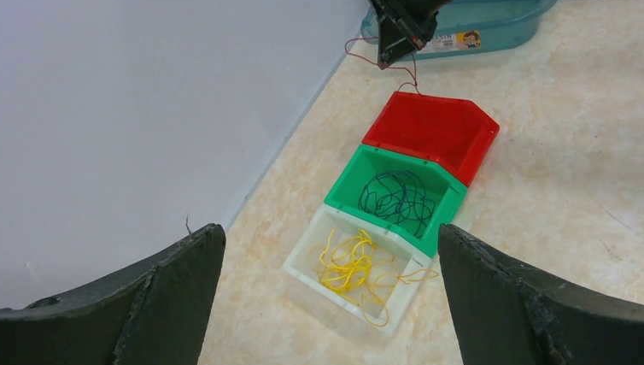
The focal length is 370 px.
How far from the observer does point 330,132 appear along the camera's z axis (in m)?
0.787

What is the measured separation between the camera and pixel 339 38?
3.043 ft

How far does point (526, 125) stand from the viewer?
58.6 cm

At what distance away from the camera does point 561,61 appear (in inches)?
24.39

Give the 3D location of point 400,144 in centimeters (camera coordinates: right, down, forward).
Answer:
(14.5, -6.9, 68.2)

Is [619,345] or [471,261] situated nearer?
[619,345]

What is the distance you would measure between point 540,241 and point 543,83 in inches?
11.40

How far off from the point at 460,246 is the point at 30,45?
1.999ft

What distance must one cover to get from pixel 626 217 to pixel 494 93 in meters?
0.291

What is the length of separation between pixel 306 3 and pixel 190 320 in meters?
0.835

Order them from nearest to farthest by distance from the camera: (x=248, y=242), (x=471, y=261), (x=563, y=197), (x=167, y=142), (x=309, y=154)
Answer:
1. (x=471, y=261)
2. (x=563, y=197)
3. (x=167, y=142)
4. (x=248, y=242)
5. (x=309, y=154)

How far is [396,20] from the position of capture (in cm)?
46.9

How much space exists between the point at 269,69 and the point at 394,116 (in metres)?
0.304

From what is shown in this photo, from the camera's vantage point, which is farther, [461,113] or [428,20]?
[461,113]

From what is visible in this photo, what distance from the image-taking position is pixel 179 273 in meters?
0.107

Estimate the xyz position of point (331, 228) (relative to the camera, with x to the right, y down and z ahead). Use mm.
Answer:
(16, 75, 596)

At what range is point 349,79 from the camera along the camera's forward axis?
0.853 metres

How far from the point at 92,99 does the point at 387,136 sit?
1.564 feet

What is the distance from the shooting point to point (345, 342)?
53.3cm

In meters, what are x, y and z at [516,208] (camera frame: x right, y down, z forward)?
(0.280, 0.037, 0.523)

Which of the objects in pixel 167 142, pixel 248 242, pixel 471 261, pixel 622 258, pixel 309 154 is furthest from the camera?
pixel 309 154

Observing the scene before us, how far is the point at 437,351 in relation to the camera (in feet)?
1.545

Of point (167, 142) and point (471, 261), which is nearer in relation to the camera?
point (471, 261)
